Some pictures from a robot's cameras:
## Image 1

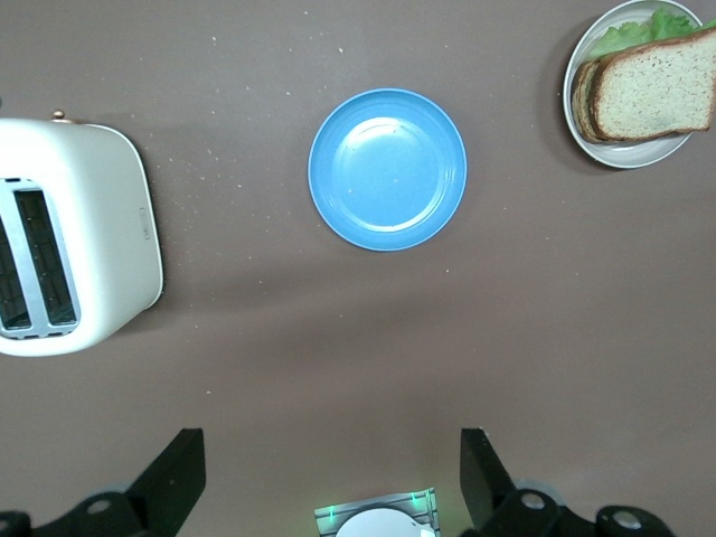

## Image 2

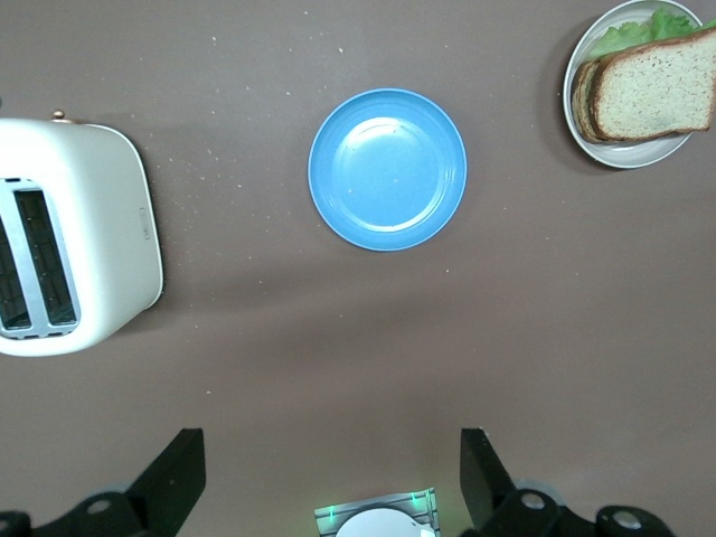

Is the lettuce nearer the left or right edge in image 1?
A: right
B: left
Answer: A
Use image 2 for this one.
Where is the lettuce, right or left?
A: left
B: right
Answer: B
